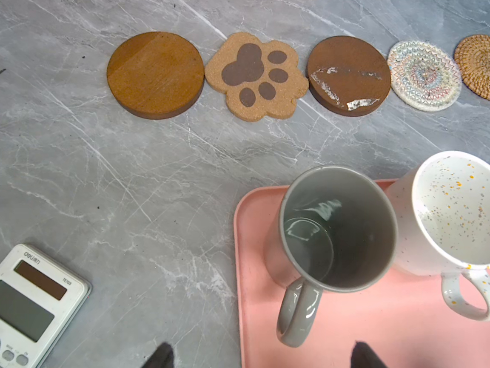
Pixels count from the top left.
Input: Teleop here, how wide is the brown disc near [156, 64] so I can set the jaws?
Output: about 10.9 cm
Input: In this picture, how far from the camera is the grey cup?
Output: about 27.8 cm
